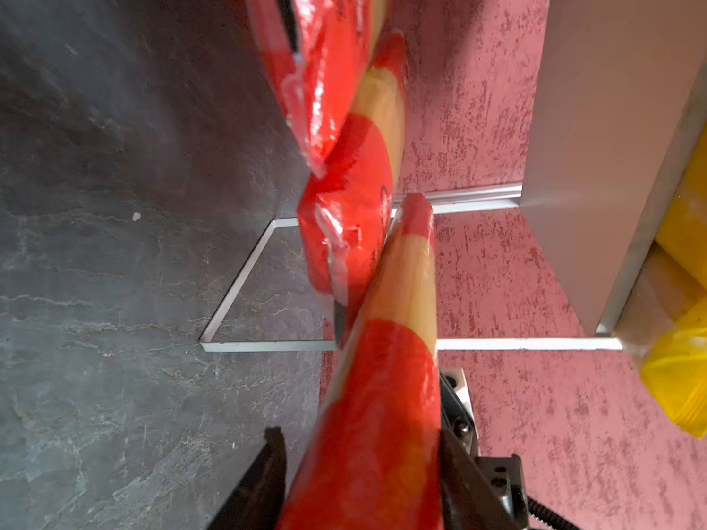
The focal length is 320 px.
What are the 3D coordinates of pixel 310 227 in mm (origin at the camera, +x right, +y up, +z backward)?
(-15, 12, -111)

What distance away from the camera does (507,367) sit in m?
0.606

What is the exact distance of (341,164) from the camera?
116mm

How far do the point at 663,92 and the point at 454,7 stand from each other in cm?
31.9

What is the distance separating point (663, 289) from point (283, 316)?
0.409 m

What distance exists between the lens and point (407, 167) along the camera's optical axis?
2.184ft

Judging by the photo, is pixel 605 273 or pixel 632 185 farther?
pixel 605 273

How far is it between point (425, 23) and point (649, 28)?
0.309 metres

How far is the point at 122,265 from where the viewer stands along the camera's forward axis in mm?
223

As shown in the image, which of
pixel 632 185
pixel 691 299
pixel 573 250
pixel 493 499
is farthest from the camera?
pixel 573 250

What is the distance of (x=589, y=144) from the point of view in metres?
0.223

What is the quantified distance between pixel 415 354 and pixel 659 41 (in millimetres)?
193

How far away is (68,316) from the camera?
0.617 ft

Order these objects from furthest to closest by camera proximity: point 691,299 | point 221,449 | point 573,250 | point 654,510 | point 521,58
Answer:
point 654,510 > point 521,58 > point 221,449 > point 573,250 > point 691,299

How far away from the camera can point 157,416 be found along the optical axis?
9.63 inches

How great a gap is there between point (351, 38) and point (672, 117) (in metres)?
0.159

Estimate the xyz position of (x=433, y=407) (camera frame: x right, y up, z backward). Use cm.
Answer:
(2.4, -4.0, -9.5)

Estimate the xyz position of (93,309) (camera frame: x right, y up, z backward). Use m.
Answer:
(-0.162, -0.026, -0.203)

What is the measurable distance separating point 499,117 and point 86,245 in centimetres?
57.7

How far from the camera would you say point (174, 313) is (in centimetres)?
26.6

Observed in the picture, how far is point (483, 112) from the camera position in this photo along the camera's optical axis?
53.0 cm

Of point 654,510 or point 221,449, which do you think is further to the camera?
point 654,510
